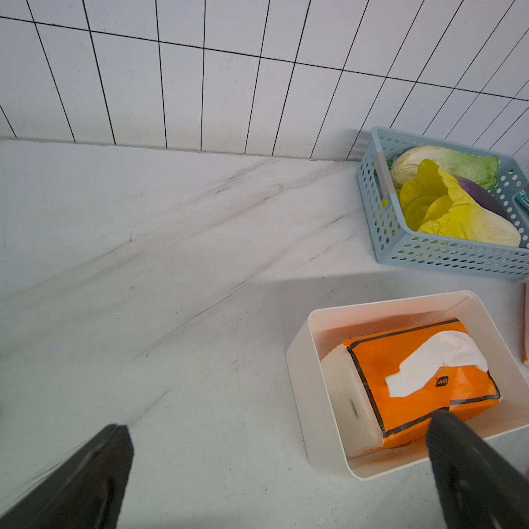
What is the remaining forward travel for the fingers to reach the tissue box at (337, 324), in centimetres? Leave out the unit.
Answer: 19.4
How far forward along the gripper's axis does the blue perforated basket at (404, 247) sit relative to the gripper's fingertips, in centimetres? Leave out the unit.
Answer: 30.9
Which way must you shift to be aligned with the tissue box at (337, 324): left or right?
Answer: right
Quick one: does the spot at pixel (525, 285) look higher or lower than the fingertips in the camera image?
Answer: higher
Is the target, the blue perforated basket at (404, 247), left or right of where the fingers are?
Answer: right
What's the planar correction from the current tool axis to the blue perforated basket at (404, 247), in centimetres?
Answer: right by 19.3, then down by 7.3
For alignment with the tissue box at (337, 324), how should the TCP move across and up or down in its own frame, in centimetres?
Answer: right by 8.0, then down by 10.6
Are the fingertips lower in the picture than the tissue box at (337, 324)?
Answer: yes
